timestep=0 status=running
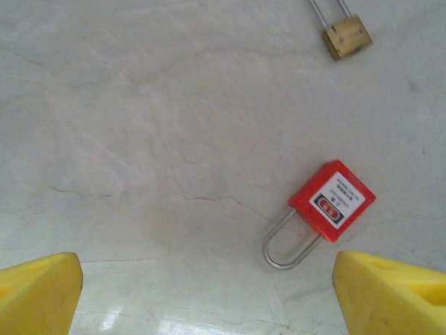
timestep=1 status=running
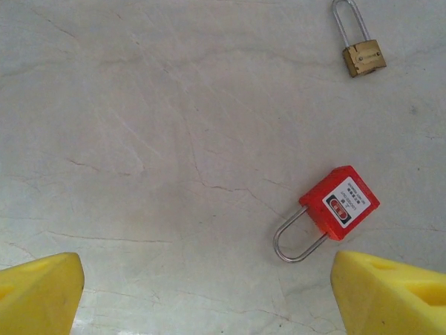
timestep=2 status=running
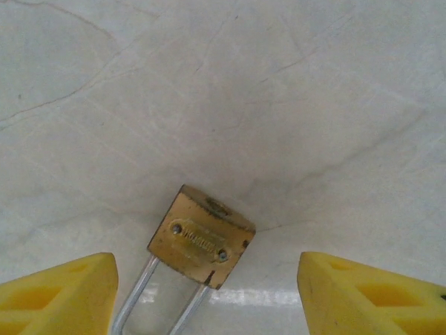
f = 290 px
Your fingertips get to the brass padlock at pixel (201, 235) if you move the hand 2 mm left, 7 mm up and 7 mm forward.
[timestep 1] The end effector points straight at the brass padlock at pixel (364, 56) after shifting 135 mm right and 42 mm up.
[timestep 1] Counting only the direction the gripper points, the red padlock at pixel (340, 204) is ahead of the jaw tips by 112 mm.
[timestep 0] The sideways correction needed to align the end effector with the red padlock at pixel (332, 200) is 88 mm right.
